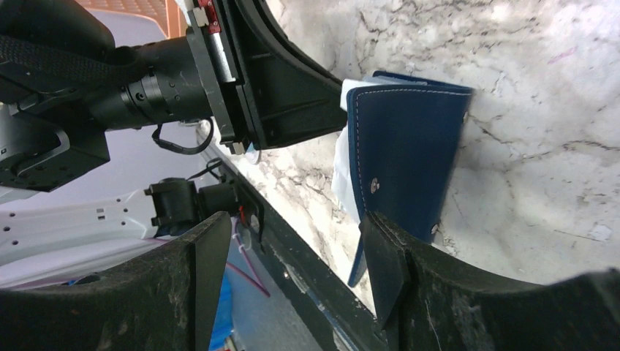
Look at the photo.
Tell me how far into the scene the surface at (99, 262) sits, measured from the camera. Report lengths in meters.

0.636

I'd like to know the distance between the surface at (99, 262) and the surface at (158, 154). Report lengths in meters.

0.263

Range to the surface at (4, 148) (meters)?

0.208

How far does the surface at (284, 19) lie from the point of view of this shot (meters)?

0.320

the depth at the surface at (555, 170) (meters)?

0.144

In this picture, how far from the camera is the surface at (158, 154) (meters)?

0.752

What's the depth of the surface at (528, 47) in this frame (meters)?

0.143

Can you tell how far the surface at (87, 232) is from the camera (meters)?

0.408

